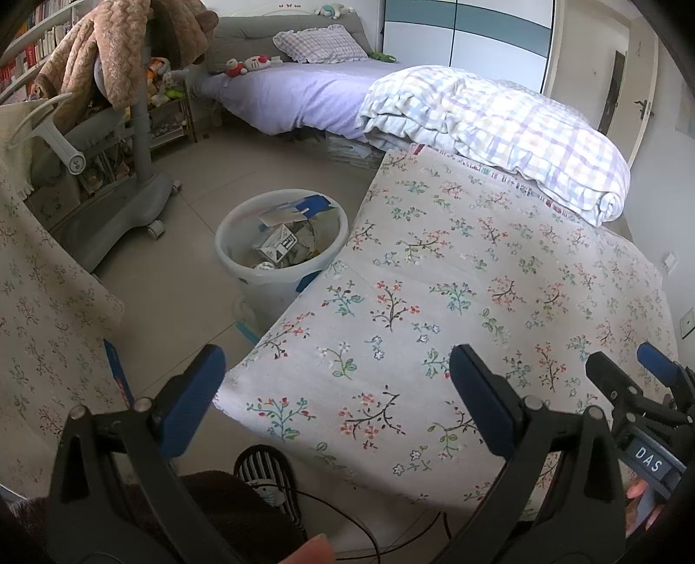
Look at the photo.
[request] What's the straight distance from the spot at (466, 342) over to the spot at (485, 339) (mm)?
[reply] 23 millimetres
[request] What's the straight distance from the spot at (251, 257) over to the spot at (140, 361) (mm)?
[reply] 422 millimetres
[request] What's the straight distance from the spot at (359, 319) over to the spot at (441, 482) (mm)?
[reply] 170 millimetres
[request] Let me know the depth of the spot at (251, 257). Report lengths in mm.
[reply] 444 millimetres
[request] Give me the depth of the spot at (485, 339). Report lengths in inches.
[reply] 9.4 inches
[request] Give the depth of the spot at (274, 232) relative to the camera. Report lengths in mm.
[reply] 339 millimetres
